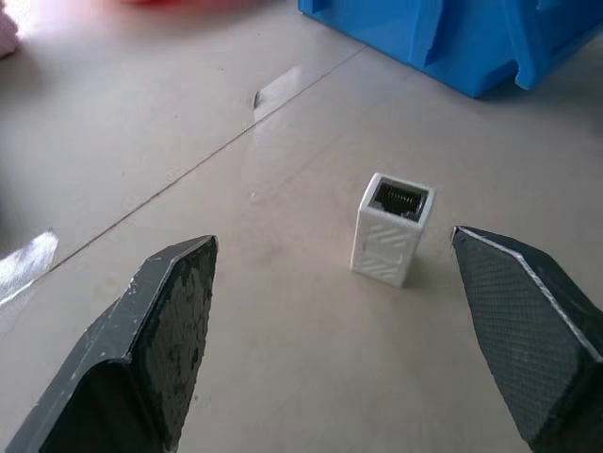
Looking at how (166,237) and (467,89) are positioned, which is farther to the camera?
(467,89)

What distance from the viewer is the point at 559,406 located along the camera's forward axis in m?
0.06

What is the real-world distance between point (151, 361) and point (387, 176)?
4.22 inches

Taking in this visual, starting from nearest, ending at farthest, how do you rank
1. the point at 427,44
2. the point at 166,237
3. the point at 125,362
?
1. the point at 125,362
2. the point at 166,237
3. the point at 427,44

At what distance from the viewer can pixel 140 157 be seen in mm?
220

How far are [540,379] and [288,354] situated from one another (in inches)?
3.57

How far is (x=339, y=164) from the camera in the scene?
211 mm

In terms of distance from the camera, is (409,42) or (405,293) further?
(409,42)

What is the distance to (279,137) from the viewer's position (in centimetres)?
22.8

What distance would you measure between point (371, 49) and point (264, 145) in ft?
0.46

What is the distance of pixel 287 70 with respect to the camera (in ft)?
0.92

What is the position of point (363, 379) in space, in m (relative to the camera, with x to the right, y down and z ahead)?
(0.022, 0.054, 0.132)

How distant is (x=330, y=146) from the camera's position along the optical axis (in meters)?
0.22

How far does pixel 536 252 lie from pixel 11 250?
21.6cm

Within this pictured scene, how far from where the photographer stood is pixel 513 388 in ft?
0.24

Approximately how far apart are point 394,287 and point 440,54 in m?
0.17

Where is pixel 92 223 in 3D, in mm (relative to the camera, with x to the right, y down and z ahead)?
(-107, -2, 188)

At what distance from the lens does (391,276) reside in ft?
0.51

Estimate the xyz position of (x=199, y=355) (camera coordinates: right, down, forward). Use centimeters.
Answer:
(-2.3, 2.9, 8.5)

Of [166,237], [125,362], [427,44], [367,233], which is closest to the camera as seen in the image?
[125,362]

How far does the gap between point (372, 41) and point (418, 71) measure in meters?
0.05

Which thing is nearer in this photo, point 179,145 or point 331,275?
point 331,275

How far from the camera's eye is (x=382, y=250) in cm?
14.3
